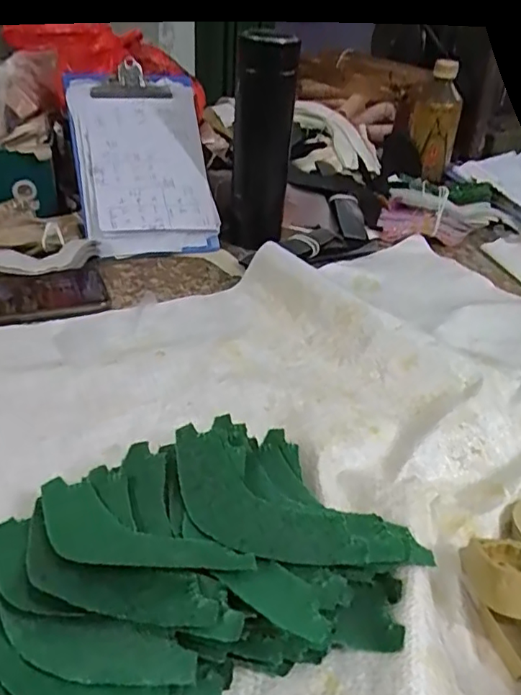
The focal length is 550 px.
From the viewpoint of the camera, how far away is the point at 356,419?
0.431 meters

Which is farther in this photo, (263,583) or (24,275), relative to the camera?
(24,275)

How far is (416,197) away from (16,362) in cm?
50.9

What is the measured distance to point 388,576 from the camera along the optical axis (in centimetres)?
30.1

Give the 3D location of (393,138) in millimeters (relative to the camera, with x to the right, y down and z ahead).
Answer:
(207, -323, 859)

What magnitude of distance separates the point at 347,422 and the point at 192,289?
250 mm

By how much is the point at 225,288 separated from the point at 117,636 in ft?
1.305

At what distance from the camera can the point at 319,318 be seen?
0.519 meters

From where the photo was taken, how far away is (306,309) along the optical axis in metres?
0.530

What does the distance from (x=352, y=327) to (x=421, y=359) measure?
69mm

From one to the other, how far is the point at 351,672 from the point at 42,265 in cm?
46.2

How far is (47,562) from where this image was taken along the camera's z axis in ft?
0.909

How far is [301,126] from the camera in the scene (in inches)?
34.15

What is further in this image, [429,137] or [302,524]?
[429,137]

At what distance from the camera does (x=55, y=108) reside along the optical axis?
2.360 feet

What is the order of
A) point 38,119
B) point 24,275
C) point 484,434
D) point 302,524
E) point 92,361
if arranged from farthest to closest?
point 38,119, point 24,275, point 92,361, point 484,434, point 302,524

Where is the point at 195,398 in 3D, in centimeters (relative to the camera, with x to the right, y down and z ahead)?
(-5.1, 4.0, 43.5)

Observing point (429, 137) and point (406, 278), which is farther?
point (429, 137)

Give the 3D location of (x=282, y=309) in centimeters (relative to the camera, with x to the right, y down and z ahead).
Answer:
(2.2, -3.8, 55.2)

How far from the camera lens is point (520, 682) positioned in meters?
0.285

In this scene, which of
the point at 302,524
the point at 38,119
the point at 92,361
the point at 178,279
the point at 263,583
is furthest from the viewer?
the point at 38,119

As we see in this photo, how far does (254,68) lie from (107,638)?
564mm

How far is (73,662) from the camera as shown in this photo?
250mm
